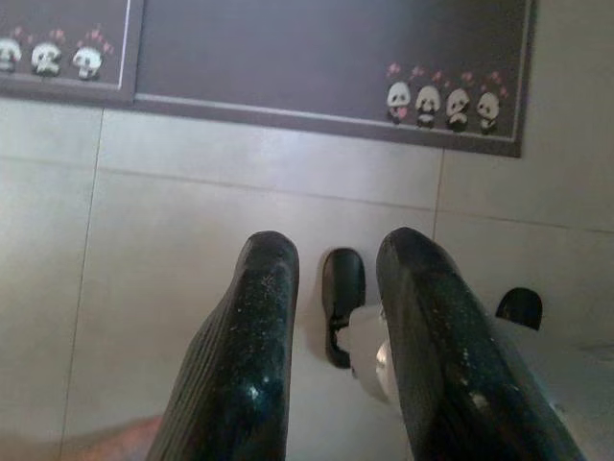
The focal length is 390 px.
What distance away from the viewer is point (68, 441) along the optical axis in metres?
0.605

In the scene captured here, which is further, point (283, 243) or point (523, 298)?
point (523, 298)

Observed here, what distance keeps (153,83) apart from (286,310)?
631 millimetres

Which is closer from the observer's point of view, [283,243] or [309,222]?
[283,243]

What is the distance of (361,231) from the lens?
625mm

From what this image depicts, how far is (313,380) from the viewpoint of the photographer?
617mm

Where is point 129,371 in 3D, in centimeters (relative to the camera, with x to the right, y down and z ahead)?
(-29.0, 22.5, 61.0)

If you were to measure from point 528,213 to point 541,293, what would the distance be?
5.36 inches

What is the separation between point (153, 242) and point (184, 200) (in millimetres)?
84

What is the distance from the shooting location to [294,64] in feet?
1.996

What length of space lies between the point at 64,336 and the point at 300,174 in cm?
45.4

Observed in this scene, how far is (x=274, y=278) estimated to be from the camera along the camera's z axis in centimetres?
7.3

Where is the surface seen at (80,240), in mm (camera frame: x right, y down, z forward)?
(-364, 17, 604)

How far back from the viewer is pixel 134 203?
1.990 feet

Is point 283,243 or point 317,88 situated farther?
point 317,88

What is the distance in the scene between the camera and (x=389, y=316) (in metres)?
0.085

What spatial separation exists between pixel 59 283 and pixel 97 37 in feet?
1.273

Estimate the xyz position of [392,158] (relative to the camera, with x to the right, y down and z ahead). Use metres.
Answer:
(0.132, -0.114, 0.625)

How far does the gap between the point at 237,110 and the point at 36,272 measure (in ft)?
1.330

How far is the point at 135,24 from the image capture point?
1.945ft

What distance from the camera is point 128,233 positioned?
607 mm
